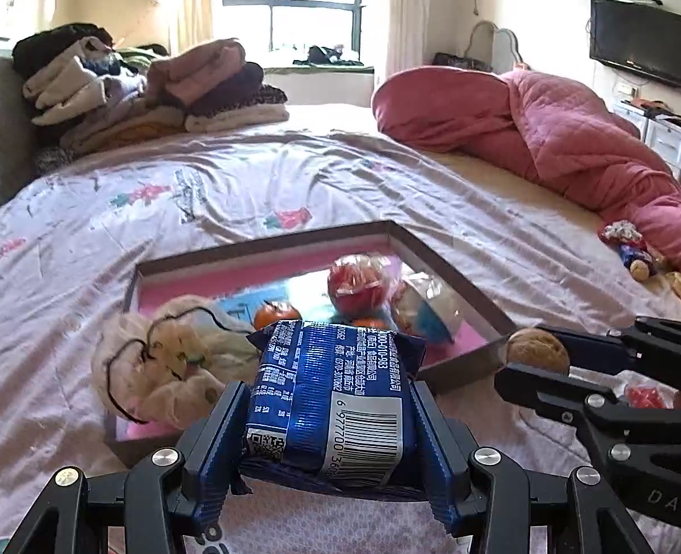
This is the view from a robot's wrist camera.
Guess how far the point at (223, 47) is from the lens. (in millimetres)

Depth: 1006 mm.

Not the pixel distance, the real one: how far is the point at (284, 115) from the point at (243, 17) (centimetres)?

Roughly 243.8 cm.

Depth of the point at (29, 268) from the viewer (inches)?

14.1 in.

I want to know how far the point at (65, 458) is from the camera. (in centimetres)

About 16.9 cm.

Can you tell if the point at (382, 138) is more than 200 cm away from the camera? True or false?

false

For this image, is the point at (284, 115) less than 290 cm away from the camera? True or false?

true

